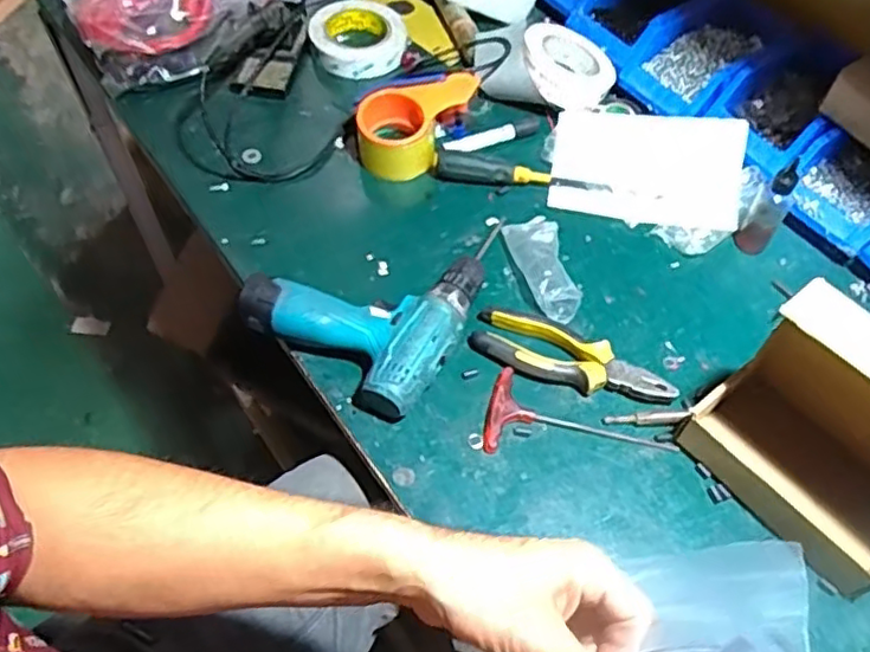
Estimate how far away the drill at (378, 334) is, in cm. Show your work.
Edges: (240, 292), (497, 237)
Real size across the view ≈ 25.8 cm
Size in pixels = √((497 - 240)² + (292 - 237)²) = 263 px
Focal length ≈ 710 px
Distance from the camera = focal length × real size / size in pixels = 710 × 25.8 / 263 = 69.7 cm
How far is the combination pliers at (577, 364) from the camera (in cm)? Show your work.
Edges: (470, 334), (678, 395)
Real size across the view ≈ 21.0 cm
Size in pixels = √((678 - 470)² + (395 - 334)²) = 217 px
Distance from the camera = focal length × real size / size in pixels = 710 × 21.0 / 217 = 68.7 cm
